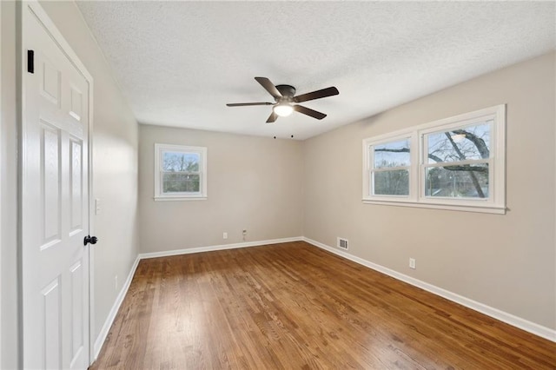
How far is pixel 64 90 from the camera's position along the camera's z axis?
1.34 meters

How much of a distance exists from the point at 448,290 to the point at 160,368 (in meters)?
3.08

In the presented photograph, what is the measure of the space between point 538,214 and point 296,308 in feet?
8.09

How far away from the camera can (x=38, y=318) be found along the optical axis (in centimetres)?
110

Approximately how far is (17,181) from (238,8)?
1534 mm

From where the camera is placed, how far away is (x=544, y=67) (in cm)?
209

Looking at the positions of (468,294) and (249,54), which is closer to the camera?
(249,54)

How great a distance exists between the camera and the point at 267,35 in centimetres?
181

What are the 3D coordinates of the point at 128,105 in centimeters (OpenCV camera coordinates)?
(-207, -110, 321)

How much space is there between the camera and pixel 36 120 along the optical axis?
1.07 m

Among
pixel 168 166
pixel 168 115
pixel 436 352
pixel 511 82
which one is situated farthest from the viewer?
pixel 168 166

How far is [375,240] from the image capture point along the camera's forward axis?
12.3 feet

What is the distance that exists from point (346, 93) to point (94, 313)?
3327 millimetres

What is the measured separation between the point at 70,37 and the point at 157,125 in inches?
121

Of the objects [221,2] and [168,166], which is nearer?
[221,2]

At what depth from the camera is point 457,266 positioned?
270cm

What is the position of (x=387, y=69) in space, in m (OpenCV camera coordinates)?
(1.11, -1.17, 2.36)

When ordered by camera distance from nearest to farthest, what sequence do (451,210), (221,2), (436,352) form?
1. (221,2)
2. (436,352)
3. (451,210)

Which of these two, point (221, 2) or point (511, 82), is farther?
point (511, 82)

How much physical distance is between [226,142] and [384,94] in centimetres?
319

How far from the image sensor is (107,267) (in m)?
2.17

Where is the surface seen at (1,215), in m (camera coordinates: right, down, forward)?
(-1.04, 0.12, 0.87)

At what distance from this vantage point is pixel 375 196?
385 cm
